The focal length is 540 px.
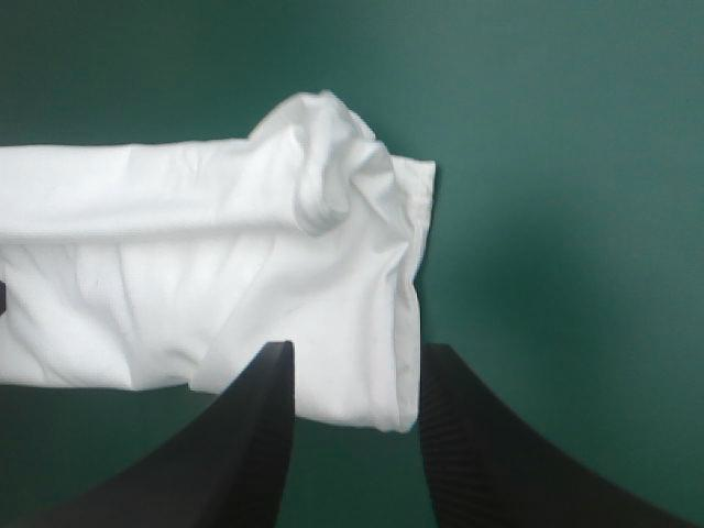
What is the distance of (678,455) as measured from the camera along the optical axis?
227mm

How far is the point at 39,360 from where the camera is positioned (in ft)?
1.015

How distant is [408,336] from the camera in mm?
256

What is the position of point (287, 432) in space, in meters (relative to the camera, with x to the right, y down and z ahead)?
(-0.013, 0.040, 0.112)

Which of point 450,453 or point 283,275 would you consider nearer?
point 450,453

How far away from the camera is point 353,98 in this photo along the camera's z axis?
0.275 m

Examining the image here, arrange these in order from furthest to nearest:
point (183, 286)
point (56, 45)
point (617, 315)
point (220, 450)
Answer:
1. point (56, 45)
2. point (183, 286)
3. point (617, 315)
4. point (220, 450)

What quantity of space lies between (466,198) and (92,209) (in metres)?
0.193

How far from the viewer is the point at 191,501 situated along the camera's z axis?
6.3 cm

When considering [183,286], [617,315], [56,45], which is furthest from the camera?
[56,45]

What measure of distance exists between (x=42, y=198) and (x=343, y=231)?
0.169 metres

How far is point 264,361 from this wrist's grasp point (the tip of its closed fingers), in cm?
2.6

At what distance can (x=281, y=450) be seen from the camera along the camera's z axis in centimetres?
10.5

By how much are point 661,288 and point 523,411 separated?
0.080m

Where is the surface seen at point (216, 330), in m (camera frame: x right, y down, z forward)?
(-0.069, 0.048, 0.281)

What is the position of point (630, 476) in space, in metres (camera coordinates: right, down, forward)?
(0.119, 0.101, 0.233)

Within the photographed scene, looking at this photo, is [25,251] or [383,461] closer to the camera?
[383,461]

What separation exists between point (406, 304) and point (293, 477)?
111 mm

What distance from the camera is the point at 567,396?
0.791 feet

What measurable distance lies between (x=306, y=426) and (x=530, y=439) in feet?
0.705

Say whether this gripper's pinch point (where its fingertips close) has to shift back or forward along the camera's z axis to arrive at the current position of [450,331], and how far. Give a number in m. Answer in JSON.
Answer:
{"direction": "forward", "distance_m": 0.135}

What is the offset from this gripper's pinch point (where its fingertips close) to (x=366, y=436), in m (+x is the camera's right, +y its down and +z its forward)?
(0.007, 0.065, 0.147)

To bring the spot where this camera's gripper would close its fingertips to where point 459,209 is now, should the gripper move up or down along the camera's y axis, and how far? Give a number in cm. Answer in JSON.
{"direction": "up", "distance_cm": 4.6}

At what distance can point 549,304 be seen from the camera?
244 millimetres

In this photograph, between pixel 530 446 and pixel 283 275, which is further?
pixel 283 275

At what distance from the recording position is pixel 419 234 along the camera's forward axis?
0.258 meters

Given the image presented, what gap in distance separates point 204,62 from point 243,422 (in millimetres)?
259
